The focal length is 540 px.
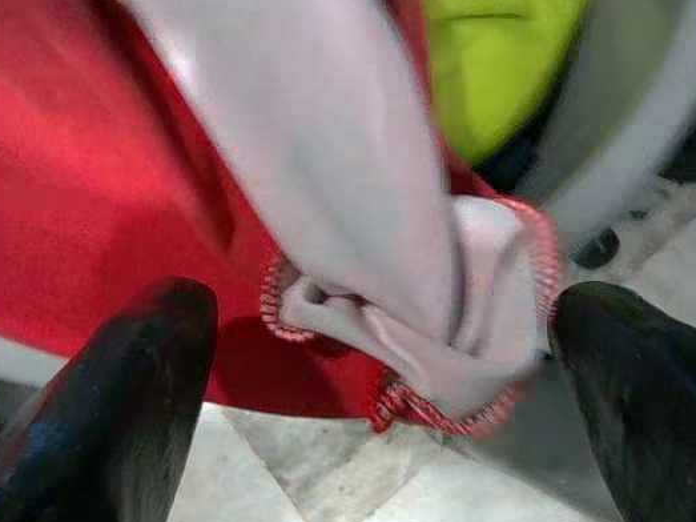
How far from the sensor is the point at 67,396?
0.060 meters

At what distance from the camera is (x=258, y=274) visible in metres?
0.101

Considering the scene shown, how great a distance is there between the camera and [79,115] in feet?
0.348

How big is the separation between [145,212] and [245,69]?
1.46 inches

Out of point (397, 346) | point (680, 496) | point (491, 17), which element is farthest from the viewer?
point (491, 17)

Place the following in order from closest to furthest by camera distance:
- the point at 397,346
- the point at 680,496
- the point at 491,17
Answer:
the point at 680,496
the point at 397,346
the point at 491,17

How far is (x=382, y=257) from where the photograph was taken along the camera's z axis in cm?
8.7

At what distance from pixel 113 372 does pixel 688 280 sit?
0.838 metres

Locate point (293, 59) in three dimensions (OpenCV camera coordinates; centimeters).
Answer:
(-0.9, -3.3, 8.8)

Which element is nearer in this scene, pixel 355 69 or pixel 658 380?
pixel 658 380

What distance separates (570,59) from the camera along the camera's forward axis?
0.221m

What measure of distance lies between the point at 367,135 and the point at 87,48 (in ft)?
0.186

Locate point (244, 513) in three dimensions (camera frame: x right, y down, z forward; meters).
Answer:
(-0.129, 0.314, 0.656)

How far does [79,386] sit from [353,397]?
0.195 ft

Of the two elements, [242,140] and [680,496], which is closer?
[680,496]

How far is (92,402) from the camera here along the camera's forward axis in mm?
60

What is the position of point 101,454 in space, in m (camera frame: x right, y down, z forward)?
(-0.027, 0.021, 0.057)

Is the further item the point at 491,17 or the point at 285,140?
the point at 491,17

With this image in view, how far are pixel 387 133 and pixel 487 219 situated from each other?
0.073 feet

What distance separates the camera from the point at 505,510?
66.4cm

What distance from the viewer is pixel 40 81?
0.349 ft

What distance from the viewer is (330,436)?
2.219ft
